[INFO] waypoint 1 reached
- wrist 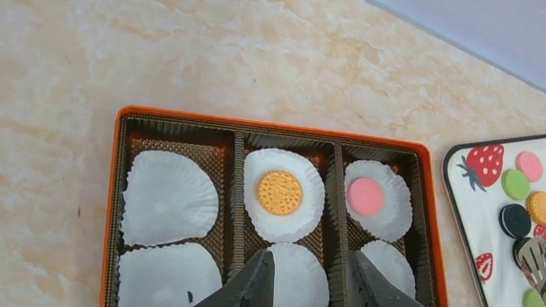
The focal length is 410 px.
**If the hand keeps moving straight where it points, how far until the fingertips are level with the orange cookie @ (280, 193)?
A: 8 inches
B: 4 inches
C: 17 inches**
A: 8 inches

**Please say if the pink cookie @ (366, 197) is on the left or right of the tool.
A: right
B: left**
A: right

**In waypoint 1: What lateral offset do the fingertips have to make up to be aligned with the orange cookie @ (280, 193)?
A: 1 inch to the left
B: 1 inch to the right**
A: 1 inch to the left

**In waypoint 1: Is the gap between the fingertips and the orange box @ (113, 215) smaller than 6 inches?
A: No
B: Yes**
A: No

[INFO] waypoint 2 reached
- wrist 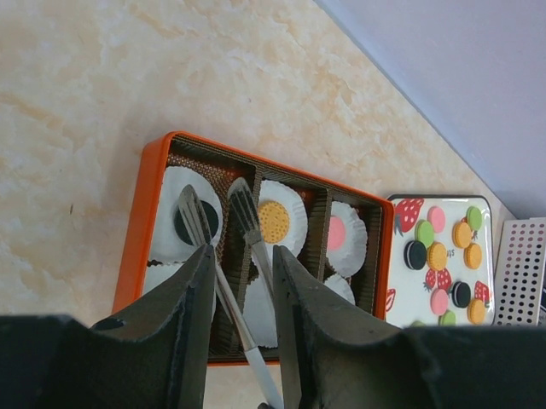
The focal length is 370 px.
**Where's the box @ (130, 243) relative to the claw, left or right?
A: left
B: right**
A: left

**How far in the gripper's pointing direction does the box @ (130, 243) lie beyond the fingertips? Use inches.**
4 inches

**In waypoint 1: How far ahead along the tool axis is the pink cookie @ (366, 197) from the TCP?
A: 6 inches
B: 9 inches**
B: 9 inches

